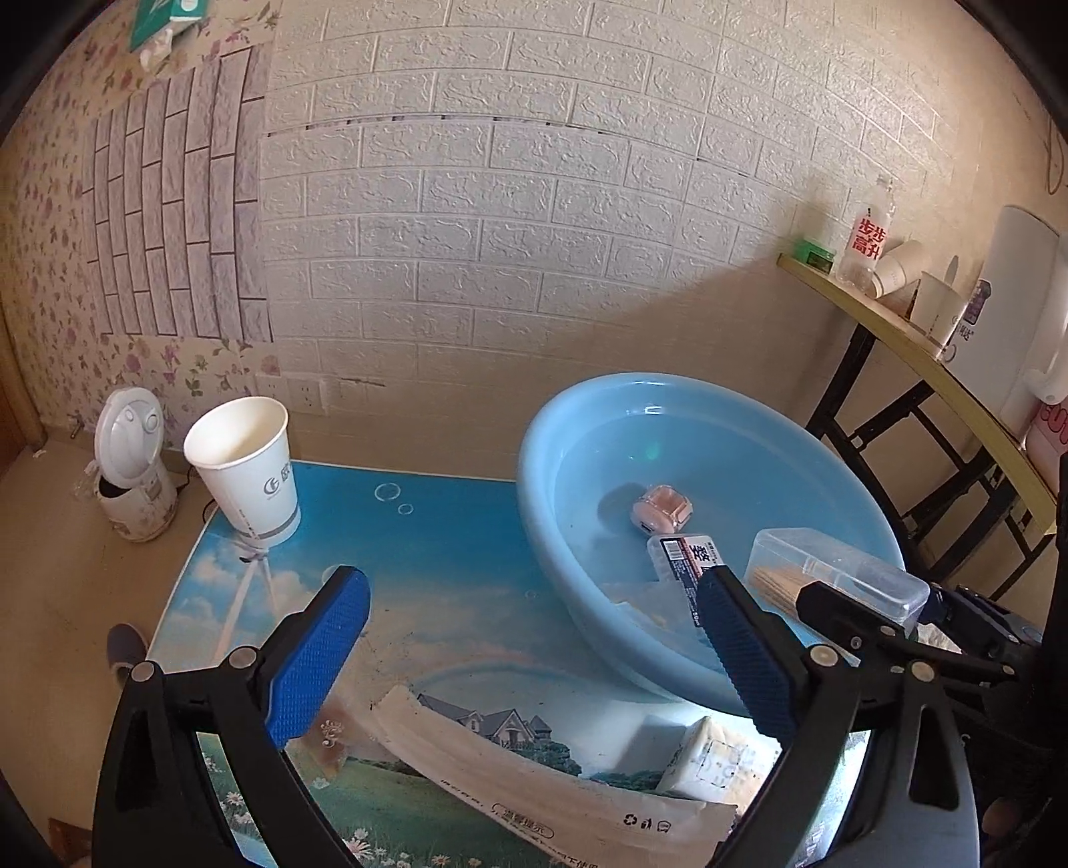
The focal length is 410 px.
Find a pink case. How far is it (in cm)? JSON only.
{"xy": [663, 509], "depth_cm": 28.1}
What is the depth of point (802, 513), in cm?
26.4
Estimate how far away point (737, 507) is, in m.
0.302
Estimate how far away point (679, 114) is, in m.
0.411
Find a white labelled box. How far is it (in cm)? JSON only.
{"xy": [681, 561], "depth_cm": 24.7}
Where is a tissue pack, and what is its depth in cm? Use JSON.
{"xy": [715, 762], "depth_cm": 14.8}
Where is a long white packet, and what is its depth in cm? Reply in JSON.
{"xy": [535, 775], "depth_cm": 13.7}
